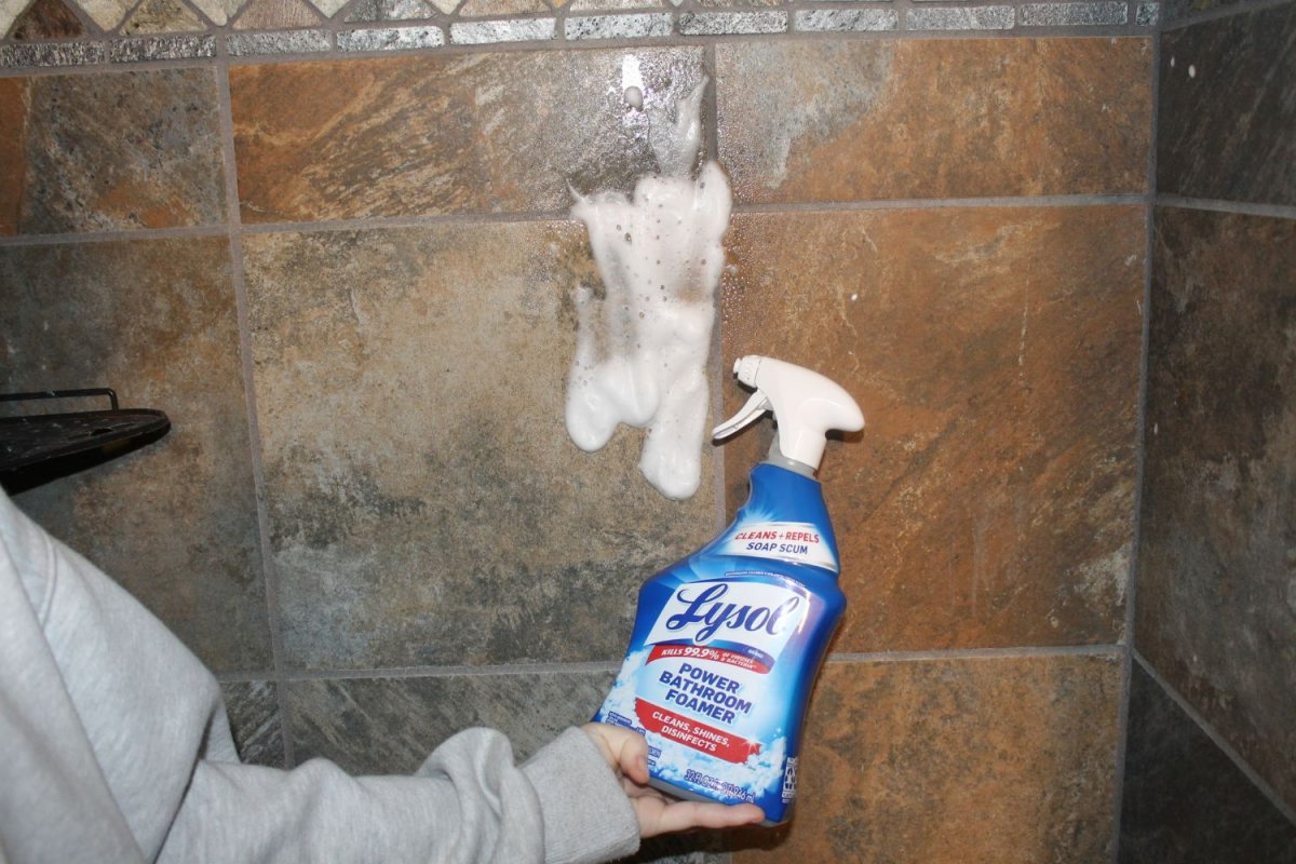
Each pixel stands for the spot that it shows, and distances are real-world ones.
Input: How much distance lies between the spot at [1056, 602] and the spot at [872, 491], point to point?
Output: Close to 0.141 meters.
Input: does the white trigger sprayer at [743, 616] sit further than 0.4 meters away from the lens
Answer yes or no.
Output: Yes
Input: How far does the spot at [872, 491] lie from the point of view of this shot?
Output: 0.894 meters from the camera.
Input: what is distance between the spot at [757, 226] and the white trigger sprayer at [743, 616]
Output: 0.238 meters
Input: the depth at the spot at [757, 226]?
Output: Maybe 0.864 meters.
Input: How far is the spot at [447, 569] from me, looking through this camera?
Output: Somewhere near 0.913 meters.
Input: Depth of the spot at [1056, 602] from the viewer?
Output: The spot at [1056, 602] sits about 0.906 meters away.
